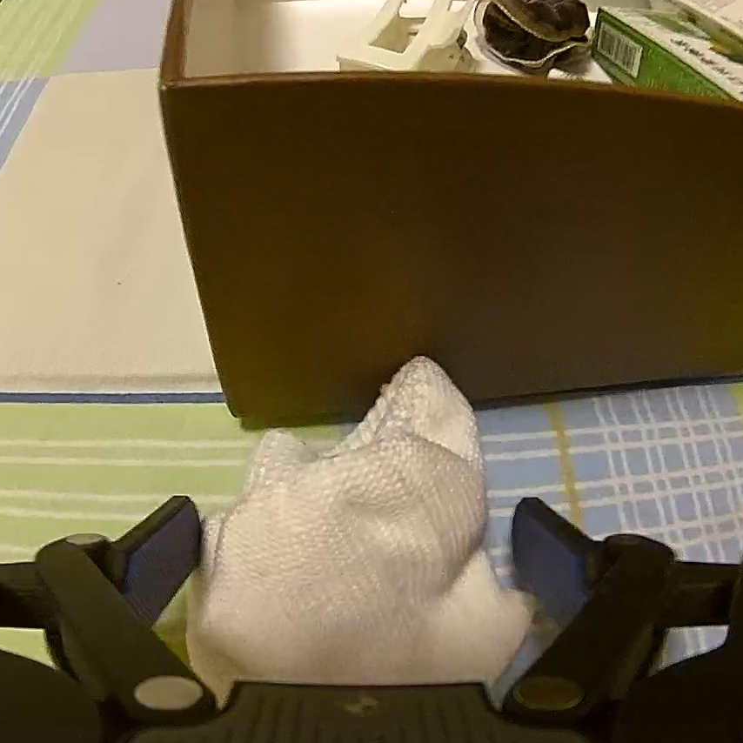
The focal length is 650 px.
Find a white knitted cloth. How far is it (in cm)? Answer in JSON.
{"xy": [344, 569], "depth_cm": 12.6}
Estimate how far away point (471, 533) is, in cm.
14.1
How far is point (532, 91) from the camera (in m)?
0.10
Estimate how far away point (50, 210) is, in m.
0.23
